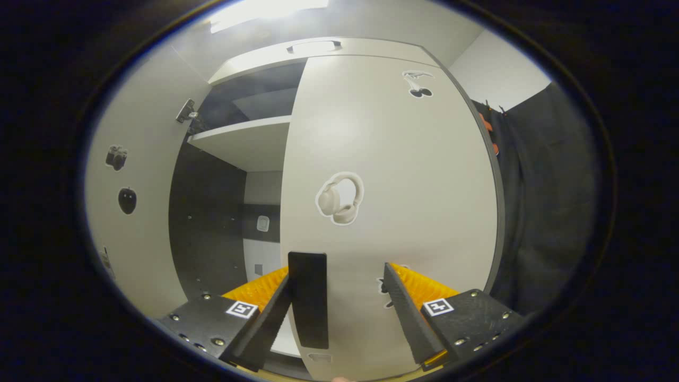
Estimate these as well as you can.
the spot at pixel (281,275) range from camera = 5 inches
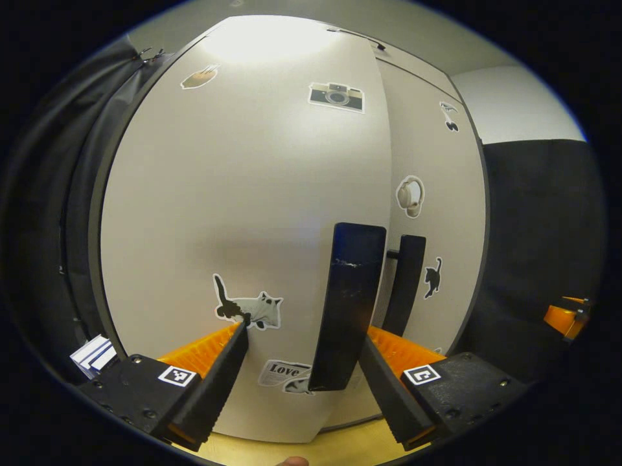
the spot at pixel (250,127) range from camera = 5 inches
